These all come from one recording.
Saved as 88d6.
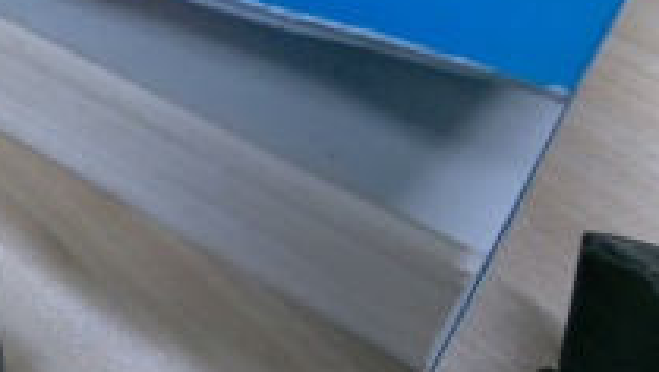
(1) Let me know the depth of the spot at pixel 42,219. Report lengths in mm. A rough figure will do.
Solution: 108
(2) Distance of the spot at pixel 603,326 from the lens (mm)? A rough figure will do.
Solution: 84
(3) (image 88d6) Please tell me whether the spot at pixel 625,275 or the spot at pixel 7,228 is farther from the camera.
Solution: spot at pixel 7,228
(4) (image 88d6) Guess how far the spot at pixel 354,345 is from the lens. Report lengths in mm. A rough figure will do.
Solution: 104
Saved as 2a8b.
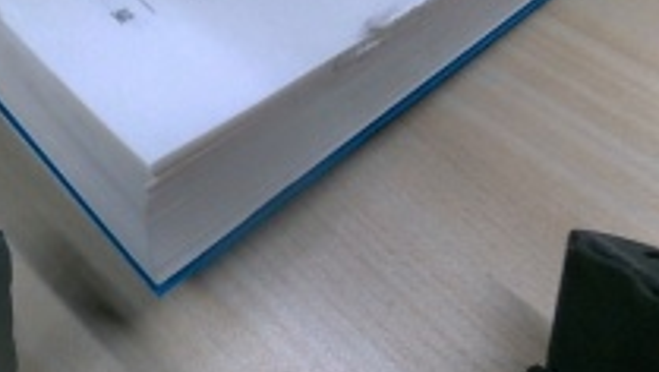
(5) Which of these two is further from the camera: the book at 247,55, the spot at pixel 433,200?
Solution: spot at pixel 433,200
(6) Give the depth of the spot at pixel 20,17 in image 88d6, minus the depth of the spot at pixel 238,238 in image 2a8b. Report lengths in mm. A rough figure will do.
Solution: -21
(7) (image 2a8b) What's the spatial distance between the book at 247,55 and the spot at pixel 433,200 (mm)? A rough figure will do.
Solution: 46
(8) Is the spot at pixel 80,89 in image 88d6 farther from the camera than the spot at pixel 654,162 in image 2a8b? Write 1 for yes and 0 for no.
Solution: 0
